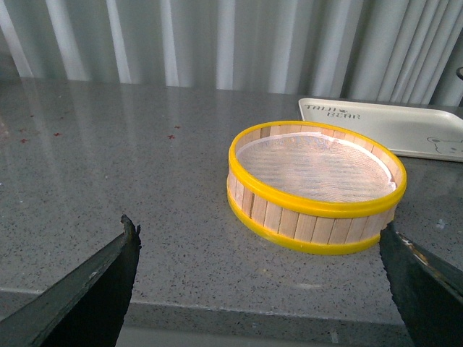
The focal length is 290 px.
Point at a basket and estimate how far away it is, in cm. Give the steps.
Location: (317, 225)
Edges: (229, 171), (397, 204)
Span in pixels = √((397 - 229)² + (204 - 171)²) = 171 px
Physical span ≈ 18.4 cm
Distance from the camera = focal length × physical span / span in pixels = 290 × 18.4 / 171 = 31.2 cm
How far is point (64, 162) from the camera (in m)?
0.45
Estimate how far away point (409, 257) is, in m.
0.08
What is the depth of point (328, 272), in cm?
28.9
